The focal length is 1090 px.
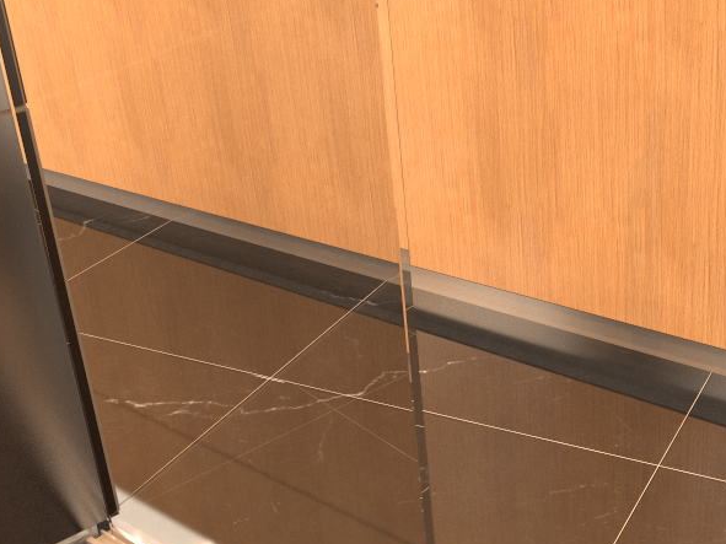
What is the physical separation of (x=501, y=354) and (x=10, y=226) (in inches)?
53.6

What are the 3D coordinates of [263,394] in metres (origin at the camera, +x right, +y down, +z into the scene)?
(-0.15, 0.19, 1.68)

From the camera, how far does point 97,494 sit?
2.21 meters

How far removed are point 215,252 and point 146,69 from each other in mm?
286

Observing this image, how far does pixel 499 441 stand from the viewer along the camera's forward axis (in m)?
2.47

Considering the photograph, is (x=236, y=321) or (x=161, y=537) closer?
(x=236, y=321)

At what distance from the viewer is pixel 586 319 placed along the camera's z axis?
2.85 metres

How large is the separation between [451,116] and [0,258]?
1.30 meters

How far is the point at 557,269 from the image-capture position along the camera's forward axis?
2775 mm

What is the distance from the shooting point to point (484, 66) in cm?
269

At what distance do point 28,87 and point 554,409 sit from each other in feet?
4.63

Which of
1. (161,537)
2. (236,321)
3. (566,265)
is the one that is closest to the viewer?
(236,321)

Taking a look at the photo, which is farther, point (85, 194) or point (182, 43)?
point (85, 194)

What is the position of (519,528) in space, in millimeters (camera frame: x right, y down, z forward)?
(310, 512, 2188)

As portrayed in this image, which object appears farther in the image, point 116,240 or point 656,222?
point 656,222

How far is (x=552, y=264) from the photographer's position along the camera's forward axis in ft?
9.12

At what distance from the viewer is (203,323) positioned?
1.72 m

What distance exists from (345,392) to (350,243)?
242mm

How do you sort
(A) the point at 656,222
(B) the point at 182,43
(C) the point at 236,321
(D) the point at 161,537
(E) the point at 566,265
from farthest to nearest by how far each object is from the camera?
(E) the point at 566,265
(A) the point at 656,222
(D) the point at 161,537
(C) the point at 236,321
(B) the point at 182,43

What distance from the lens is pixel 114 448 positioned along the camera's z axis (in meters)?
2.10

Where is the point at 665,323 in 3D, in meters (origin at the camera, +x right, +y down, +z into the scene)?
(0.72, 0.12, 2.62)

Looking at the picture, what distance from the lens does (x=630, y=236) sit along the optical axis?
2.59m

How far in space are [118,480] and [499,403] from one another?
3.09 ft
